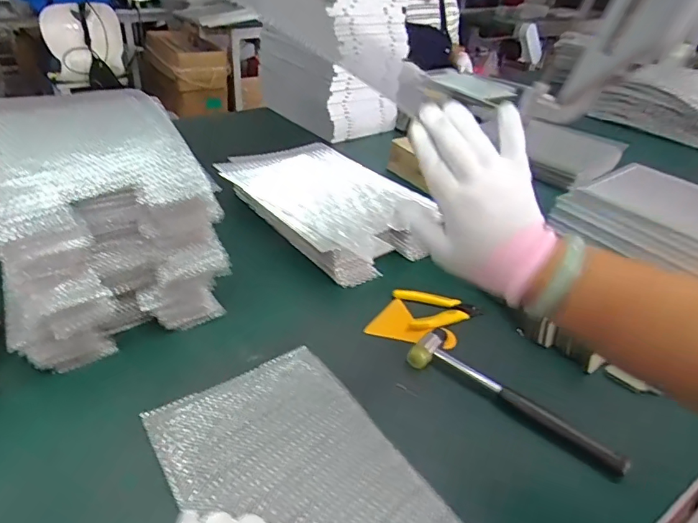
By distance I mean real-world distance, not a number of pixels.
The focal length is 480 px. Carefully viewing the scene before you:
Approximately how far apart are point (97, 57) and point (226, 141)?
3.882 ft

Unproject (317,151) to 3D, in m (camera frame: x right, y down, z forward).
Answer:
(-0.063, -0.216, 0.941)

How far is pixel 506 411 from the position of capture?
1.749 ft

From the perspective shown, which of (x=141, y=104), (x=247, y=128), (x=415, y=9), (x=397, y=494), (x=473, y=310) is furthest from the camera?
(x=415, y=9)

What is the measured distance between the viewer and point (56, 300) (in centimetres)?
45.8

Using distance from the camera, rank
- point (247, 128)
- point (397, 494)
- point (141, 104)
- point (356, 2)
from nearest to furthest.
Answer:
point (397, 494)
point (141, 104)
point (356, 2)
point (247, 128)

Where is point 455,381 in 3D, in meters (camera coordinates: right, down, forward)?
(0.122, 0.138, 0.565)

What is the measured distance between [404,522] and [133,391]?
1.056ft

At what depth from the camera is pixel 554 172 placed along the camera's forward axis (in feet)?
3.456

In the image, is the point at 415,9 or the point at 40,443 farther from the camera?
the point at 415,9

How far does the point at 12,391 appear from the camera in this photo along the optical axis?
493mm

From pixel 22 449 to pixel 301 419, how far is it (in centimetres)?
29.1

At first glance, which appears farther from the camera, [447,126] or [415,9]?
[415,9]

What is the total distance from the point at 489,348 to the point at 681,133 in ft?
3.742

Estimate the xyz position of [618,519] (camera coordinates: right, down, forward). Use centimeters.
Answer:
(25.3, 24.4, 47.3)

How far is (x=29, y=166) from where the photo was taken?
45.4 cm

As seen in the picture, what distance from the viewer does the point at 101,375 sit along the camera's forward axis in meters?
0.529

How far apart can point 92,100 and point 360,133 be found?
70.1 centimetres

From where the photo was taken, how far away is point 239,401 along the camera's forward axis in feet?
1.656

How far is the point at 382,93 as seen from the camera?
116.1cm

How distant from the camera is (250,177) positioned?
32.12 inches

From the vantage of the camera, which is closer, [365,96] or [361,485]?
[361,485]

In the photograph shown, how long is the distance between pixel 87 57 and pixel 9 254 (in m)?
2.012
